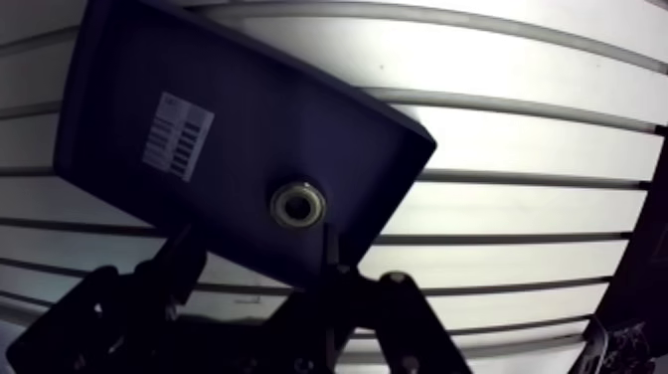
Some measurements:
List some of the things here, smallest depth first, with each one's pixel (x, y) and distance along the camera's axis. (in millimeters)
- dark blue plastic tray: [265, 117]; 216 mm
- metal ring: [296, 205]; 238 mm

